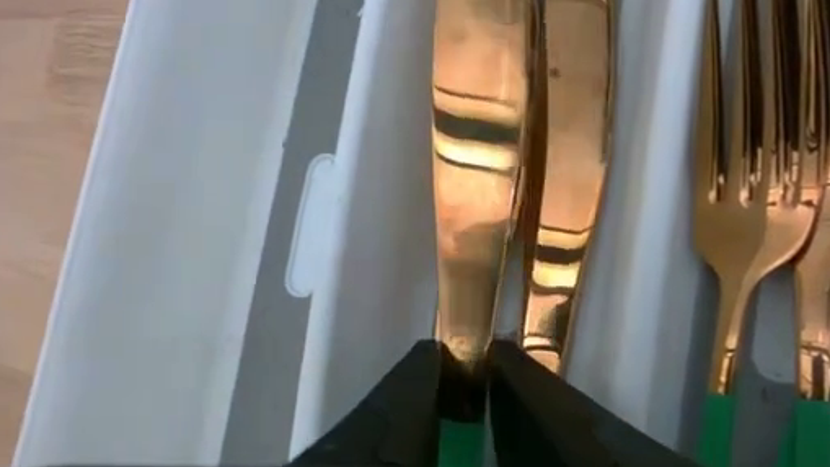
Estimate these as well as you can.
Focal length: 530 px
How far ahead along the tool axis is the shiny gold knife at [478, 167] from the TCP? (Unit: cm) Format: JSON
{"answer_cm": 1.2}

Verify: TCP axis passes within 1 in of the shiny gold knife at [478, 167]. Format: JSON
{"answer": false}

